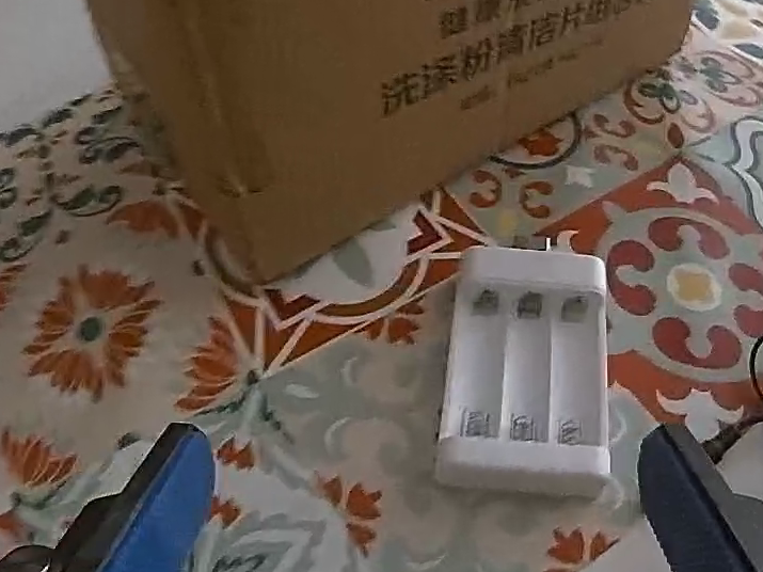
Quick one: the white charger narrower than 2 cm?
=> no
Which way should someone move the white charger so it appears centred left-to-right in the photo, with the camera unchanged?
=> left
